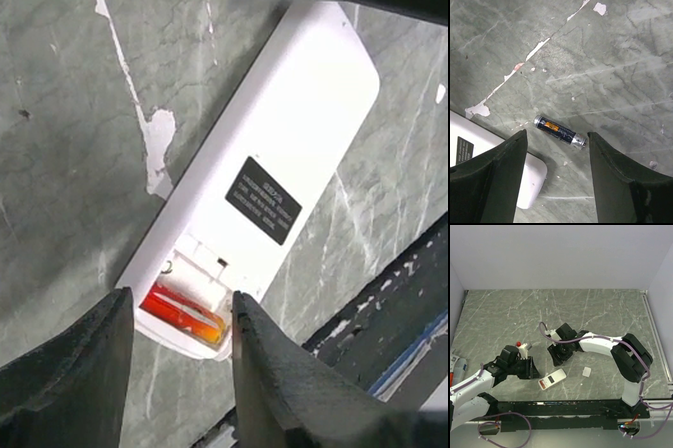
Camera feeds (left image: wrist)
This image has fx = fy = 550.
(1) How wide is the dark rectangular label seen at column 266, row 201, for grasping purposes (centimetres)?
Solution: I'd put it at 1.7 centimetres.
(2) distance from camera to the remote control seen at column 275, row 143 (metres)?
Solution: Somewhere near 0.190 metres.
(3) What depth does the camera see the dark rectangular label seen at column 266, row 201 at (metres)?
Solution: Somewhere near 0.194 metres.
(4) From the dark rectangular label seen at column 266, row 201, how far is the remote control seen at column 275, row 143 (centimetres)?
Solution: Estimated: 2.0 centimetres.
